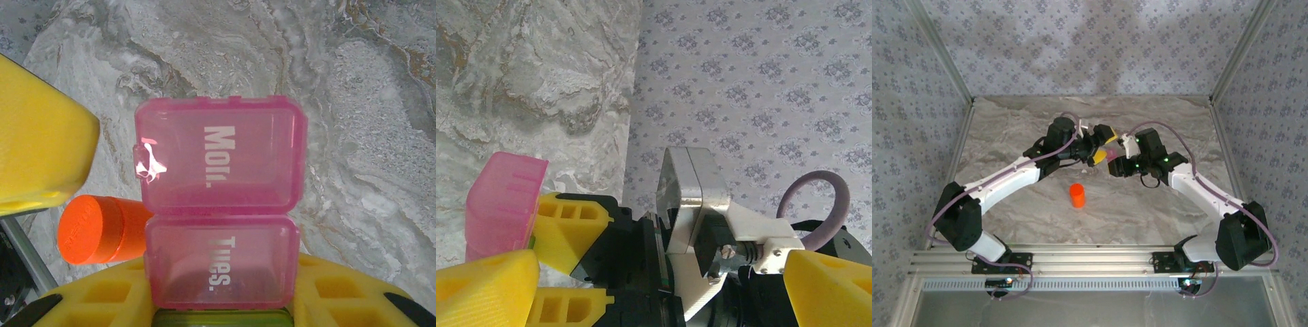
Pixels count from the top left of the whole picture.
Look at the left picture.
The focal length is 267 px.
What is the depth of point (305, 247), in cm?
22.3
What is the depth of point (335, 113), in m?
0.236
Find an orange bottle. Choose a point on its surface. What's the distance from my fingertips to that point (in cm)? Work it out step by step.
Where the fingertips would meet: pixel (221, 264), depth ≈ 9.3 cm
Orange bottle: pixel (102, 228), depth ≈ 18.4 cm
Forward = object depth − fingertip depth = 18.4 − 9.3 = 9.1 cm
Right of the fingertips ≈ -8.2 cm
Down from the fingertips ≈ 1.0 cm
Total distance = √(forward² + right² + down²) = √(9.1² + (-8.2)² + 1.0²) = 12.3 cm
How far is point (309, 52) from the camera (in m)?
0.260
